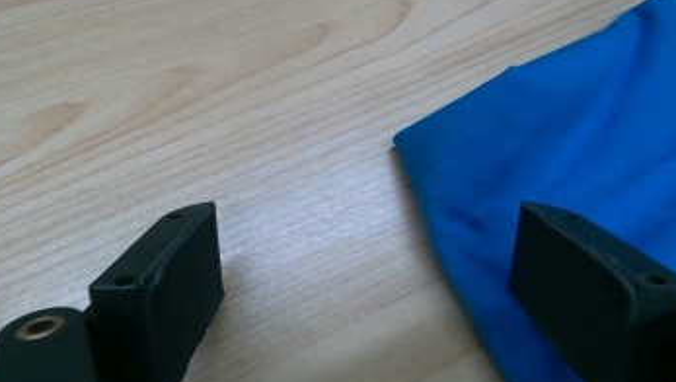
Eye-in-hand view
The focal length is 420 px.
- Could you work out the distance between the spot at pixel <316, 162> and the spot at pixel <581, 174> in centimetres? A rough figure will do. Write numbers in words.
- Seven centimetres.
- Relative to the camera, is the spot at pixel <669, 199> farther off than the spot at pixel <493, 22>?
- Nope.
- Measure the straight-line distance from the spot at pixel <100, 24> to the spot at pixel <283, 234>. Report lengths in centimetres. A rough figure will do. Write numbers in words.
- Ten centimetres.
- Find the difference in distance from the camera, the spot at pixel <283, 234> versus the spot at pixel <187, 299>. Report lengths in centimetres. A rough figure will do. Write numbers in words.
- Four centimetres.
